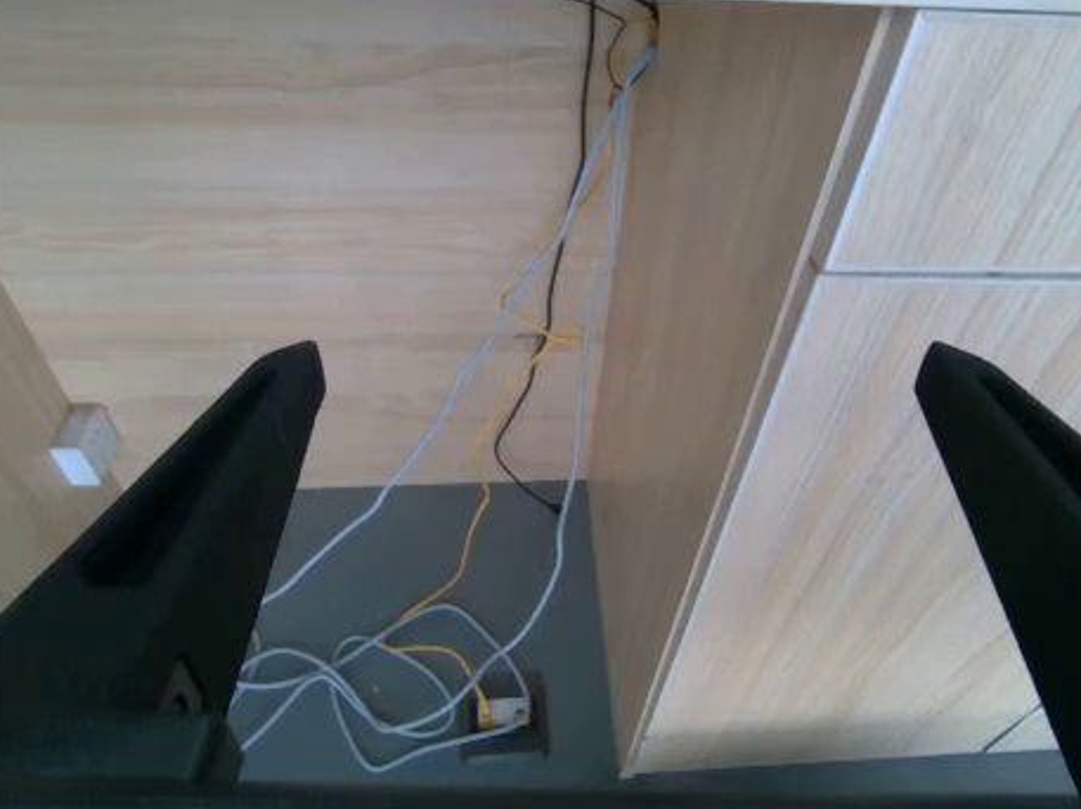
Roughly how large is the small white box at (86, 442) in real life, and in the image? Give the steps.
Physical size ≈ 10.5 cm
Endpoints: (68, 479), (104, 407)
Size in the image = √((104 - 68)² + (479 - 407)²) = 80 px
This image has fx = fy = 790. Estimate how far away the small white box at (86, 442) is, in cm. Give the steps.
Distance from the camera = focal length × physical size / size in the image = 790 × 10.5 / 80 = 103.7 cm
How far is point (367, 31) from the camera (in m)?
0.773
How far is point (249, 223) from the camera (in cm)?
91.2
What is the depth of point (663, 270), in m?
0.703
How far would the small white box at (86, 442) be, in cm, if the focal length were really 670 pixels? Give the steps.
Distance from the camera = focal length × physical size / size in the image = 670 × 10.5 / 80 = 87.9 cm
